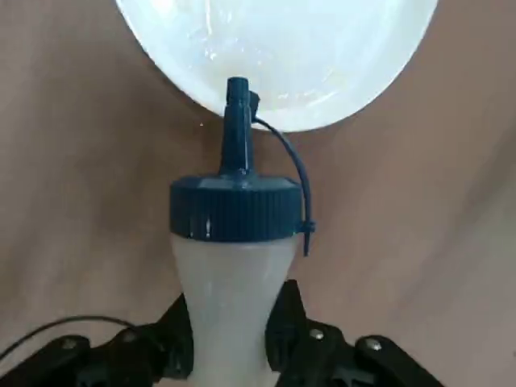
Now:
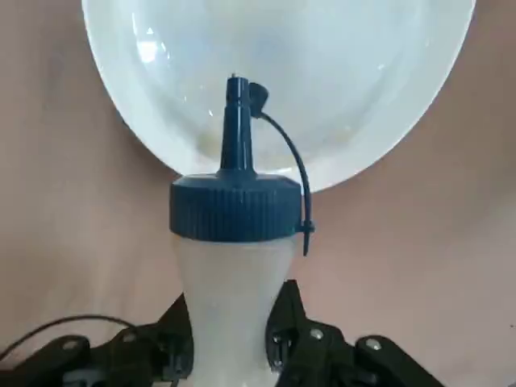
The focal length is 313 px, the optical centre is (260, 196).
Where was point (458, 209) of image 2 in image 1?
[449, 189]
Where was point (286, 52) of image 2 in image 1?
out of view
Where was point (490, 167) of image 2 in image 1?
[472, 140]
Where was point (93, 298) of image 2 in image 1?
[32, 292]
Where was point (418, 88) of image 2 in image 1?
[406, 24]
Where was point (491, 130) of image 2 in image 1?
[468, 97]
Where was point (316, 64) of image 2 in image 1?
out of view
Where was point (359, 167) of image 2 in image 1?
[359, 104]
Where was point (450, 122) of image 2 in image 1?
[433, 83]
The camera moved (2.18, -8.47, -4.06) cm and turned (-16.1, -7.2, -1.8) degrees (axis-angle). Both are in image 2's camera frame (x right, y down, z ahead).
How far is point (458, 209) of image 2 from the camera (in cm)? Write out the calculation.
In image 1: (449, 189)
Lens distortion: small
With the camera's turn undone = (449, 189) rotated by (16.1, 7.2, 1.8) degrees = (520, 101)
Shift in y = 101 - 209 = -108 px
Pixels from centre = 101 - 196 = -95 px
Depth = (focal length * move down - pixels from centre * move ahead) / shift = (313 * (-8.47) - (-95) * (-4.06)) / (-108) = (-2651.11 - 385.7) / (-108) = -3036.81 / (-108) = 28.1 cm
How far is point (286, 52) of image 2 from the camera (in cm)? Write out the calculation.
In image 1: out of view, so can't triangulate
Depth by eye ≈ 16.8 cm
